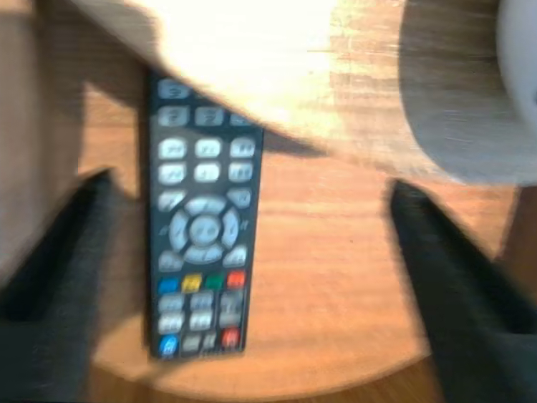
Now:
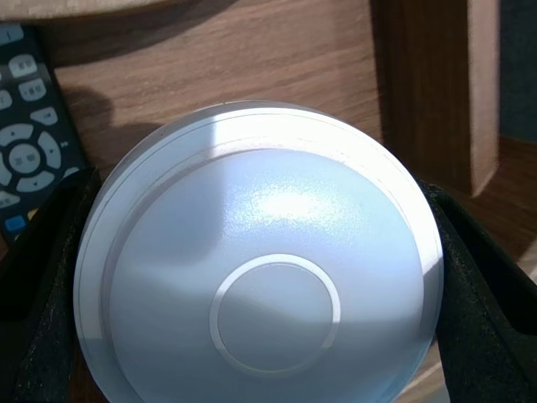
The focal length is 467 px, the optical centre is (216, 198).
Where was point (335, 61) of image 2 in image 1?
[483, 211]
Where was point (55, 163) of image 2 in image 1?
[229, 241]
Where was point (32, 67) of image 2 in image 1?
[250, 152]
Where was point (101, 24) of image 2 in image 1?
hidden
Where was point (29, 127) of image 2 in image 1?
[222, 204]
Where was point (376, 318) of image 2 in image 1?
out of view
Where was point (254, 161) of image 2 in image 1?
out of view
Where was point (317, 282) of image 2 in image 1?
out of view
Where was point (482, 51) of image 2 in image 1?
out of view
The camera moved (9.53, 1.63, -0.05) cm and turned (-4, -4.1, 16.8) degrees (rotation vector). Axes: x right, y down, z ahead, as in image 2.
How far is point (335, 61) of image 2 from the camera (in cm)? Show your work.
Same point in image 1: (483, 211)
Lens distortion: small
Without the rotation = (483, 211) rotated by (4, 4.1, -16.8) degrees = (518, 92)
Shift in x = 518 - 335 = 183 px
Pixels from centre = 518 - 216 = 302 px
Depth = (focal length * move right - pixels from centre * move ahead) / shift = (467 * 9.53 - 302 * (-0.05)) / 183 = (4450.51 - (-15.1)) / 183 = 4465.61 / 183 = 24.4 cm
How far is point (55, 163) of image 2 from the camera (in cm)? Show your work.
Same point in image 1: (229, 241)
Lens distortion: small
Without the rotation = (229, 241) rotated by (4, 4.1, -16.8) degrees = (269, 198)
Shift in x = 269 - 55 = 214 px
Pixels from centre = 269 - 216 = 53 px
Depth = (focal length * move right - pixels from centre * move ahead) / shift = (467 * 9.53 - 53 * (-0.05)) / 214 = (4450.51 - (-2.65)) / 214 = 4453.16 / 214 = 20.8 cm
